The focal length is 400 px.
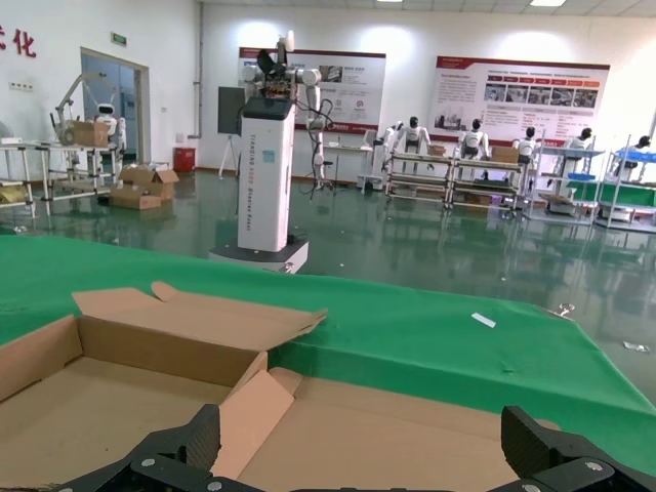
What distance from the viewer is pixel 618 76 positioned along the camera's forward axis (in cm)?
570.7

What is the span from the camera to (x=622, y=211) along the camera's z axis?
204.76 inches

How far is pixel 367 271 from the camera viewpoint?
325.1 centimetres

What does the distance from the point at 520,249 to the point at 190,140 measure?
5620 mm

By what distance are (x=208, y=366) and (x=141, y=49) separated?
679.1cm

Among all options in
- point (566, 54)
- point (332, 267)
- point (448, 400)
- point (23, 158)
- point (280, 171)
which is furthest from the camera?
point (566, 54)

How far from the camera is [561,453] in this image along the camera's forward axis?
0.370 ft

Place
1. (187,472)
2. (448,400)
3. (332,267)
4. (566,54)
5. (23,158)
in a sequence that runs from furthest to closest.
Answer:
(566,54)
(23,158)
(332,267)
(448,400)
(187,472)

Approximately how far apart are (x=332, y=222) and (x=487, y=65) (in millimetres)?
3673

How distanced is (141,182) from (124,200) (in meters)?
0.327

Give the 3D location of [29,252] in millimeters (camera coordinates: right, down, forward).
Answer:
(-631, 9, 832)

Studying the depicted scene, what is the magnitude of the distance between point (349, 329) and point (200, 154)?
721.1 cm

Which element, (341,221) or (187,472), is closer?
(187,472)

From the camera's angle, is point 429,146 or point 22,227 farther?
point 429,146

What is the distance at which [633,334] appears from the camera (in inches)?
96.94

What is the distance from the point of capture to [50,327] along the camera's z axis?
17.93 inches

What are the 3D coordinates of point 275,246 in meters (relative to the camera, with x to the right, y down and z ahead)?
(-0.364, -0.013, 2.663)

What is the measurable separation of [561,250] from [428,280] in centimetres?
198.2

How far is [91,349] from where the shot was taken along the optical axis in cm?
49.3

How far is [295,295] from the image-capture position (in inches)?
28.82

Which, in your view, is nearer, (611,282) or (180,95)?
(611,282)

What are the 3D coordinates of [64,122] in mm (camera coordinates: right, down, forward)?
(-3172, -1503, 4734)

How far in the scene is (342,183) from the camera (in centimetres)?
668.8
